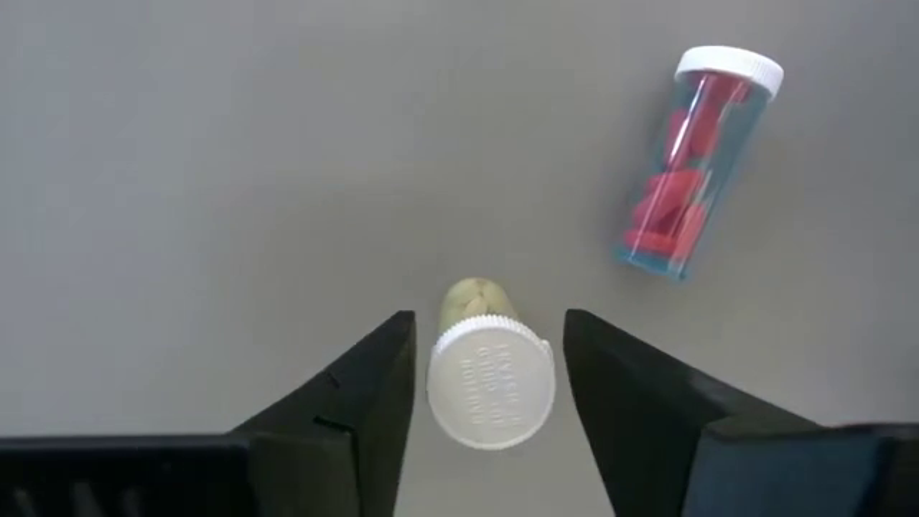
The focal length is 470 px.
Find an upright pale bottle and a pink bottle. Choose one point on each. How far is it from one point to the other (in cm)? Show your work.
Upright pale bottle: pixel (490, 381), depth: about 8.4 cm
Pink bottle: pixel (695, 164), depth: about 12.5 cm
Difference in the image plane: about 7.5 cm
Depth difference = 12.5 - 8.4 = 4.1 cm
Distance = sqrt(difference in the image plane^2 + depth difference^2) = sqrt(7.5^2 + 4.1^2) = 8.5 cm
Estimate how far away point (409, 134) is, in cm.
14.0
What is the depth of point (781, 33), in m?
0.134
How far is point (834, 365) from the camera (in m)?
0.149
